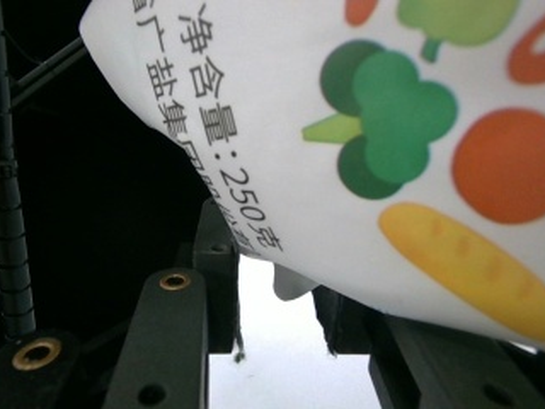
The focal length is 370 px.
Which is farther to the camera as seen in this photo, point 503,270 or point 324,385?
point 324,385

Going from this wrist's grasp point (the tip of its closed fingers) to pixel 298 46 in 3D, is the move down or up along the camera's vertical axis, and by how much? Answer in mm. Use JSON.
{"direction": "up", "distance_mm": 33}

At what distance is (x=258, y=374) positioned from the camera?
0.819 ft

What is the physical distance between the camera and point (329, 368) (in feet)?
0.727

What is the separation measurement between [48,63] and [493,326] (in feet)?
3.181

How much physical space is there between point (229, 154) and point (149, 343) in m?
0.037

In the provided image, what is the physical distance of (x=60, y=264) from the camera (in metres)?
0.892

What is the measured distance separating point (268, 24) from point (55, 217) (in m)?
0.964

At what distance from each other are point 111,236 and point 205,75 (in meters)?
0.948

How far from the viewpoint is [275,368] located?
0.804 ft

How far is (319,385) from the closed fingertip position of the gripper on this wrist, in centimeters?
14.6

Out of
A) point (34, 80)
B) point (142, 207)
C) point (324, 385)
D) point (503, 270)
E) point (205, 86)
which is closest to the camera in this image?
point (503, 270)

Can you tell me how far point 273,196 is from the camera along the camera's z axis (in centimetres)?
7.3

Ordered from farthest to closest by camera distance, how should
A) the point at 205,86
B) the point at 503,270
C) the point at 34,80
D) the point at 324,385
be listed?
1. the point at 34,80
2. the point at 324,385
3. the point at 205,86
4. the point at 503,270

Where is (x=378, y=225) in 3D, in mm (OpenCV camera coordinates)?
(15, 3, 55)

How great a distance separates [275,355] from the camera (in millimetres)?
254

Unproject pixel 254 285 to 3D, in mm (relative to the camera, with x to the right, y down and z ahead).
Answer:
(-17, 72, 330)

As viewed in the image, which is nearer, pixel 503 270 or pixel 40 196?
pixel 503 270

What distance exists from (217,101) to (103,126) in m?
0.906

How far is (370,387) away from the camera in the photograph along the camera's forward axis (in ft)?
0.652

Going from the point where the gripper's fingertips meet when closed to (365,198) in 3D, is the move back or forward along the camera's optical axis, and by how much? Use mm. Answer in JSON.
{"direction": "back", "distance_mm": 58}

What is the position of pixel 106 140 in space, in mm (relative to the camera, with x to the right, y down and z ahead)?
(-406, -156, 873)

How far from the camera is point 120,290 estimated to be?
962 millimetres

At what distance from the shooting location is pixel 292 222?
0.214 ft

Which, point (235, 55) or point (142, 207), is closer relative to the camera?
point (235, 55)

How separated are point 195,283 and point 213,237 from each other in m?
0.013

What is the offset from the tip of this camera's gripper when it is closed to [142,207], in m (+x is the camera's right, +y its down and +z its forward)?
(-0.338, 0.000, 0.823)
